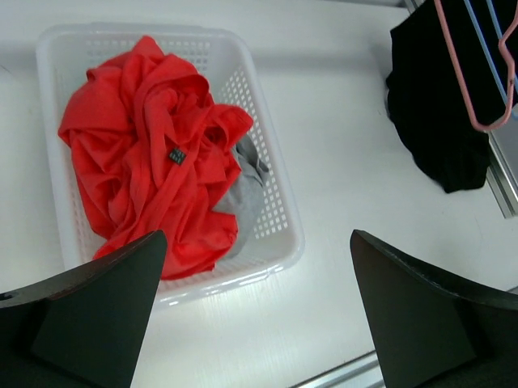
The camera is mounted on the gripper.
1. You're trying to reach the white basket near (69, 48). Move left or right? Reply in plain English.
Compared with the jaws, the white basket is off to the left.
2. You're trying to reach the grey cloth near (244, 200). Move left or right? Reply in plain English.
Compared with the jaws, the grey cloth is off to the left.
3. What's the forward offset of the grey cloth from the fingertips along the tool axis? Reply in plain English.
The forward distance from the fingertips along the approach axis to the grey cloth is 0.166 m.
4. Please tell me the depth of the white basket as seen from the camera. Reply in plain English.
From the viewpoint of this photo, the white basket is 0.387 m away.
